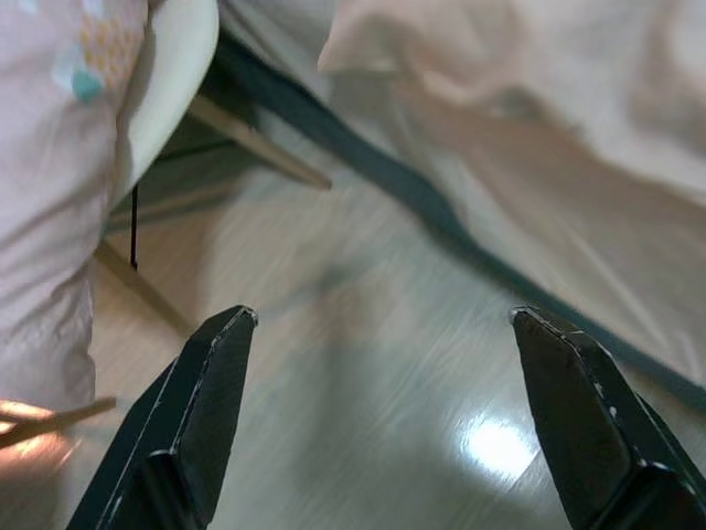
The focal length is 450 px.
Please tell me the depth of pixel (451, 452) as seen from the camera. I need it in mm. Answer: 592
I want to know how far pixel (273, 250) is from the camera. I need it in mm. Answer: 765
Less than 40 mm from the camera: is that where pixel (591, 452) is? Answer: no
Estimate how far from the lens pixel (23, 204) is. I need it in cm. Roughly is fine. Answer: 28
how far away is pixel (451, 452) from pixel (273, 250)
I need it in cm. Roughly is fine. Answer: 42
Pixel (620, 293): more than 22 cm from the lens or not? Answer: yes
